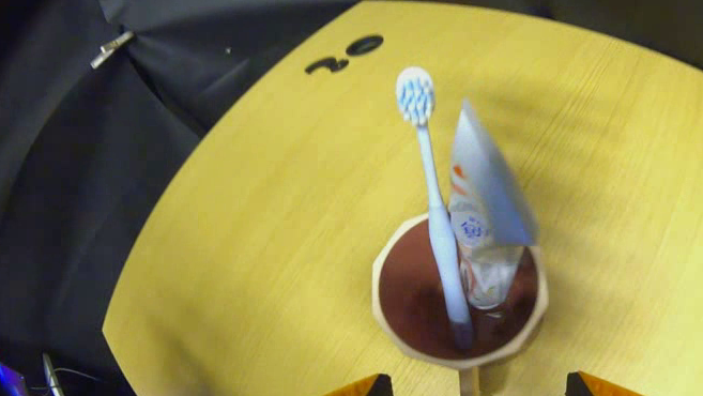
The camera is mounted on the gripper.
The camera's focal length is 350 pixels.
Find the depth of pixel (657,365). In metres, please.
0.14m
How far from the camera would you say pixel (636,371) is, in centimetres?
15cm
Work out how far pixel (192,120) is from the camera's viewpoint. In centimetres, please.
84cm
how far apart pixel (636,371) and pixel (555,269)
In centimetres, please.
11cm
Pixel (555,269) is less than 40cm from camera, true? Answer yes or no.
Yes
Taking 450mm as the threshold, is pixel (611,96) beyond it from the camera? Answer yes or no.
No
